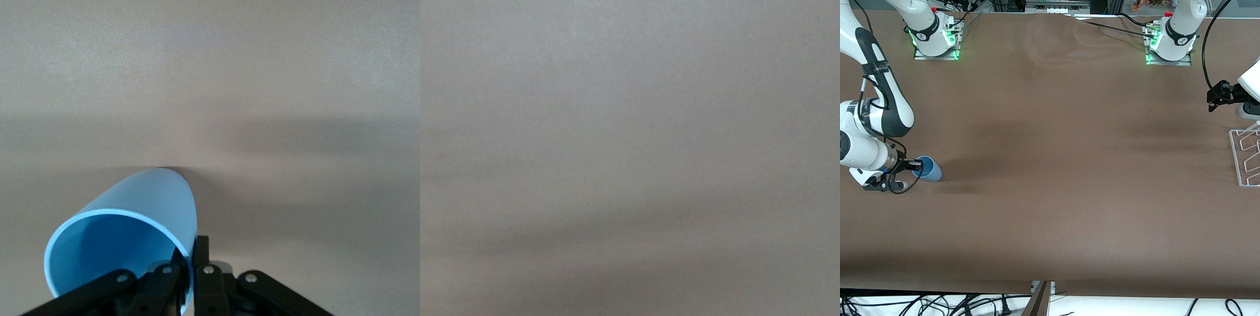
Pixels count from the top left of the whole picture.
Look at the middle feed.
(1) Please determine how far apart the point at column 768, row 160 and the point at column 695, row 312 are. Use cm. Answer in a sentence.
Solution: As the crow flies, the point at column 768, row 160 to the point at column 695, row 312 is 18.2 cm.
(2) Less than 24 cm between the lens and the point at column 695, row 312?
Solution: No
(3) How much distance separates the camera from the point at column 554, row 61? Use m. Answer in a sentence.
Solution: Along the camera's viewing axis, the point at column 554, row 61 is 0.537 m out.
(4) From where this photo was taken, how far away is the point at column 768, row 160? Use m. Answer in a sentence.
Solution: The camera sees the point at column 768, row 160 at a depth of 0.555 m.
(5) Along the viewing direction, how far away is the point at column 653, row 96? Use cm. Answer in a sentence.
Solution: From the viewpoint of this photo, the point at column 653, row 96 is 54.4 cm away.
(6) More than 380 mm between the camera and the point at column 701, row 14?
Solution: Yes
